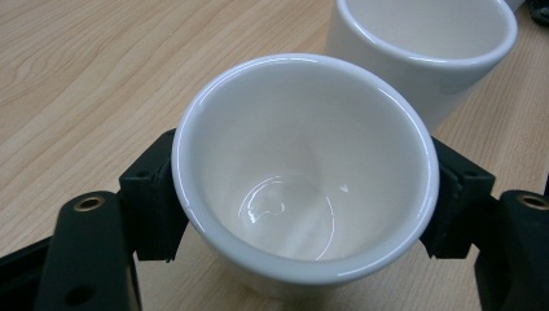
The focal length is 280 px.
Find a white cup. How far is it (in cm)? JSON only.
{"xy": [275, 191], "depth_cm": 11.8}
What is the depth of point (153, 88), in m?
0.167
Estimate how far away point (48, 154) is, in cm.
14.2
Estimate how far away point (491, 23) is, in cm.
10.2
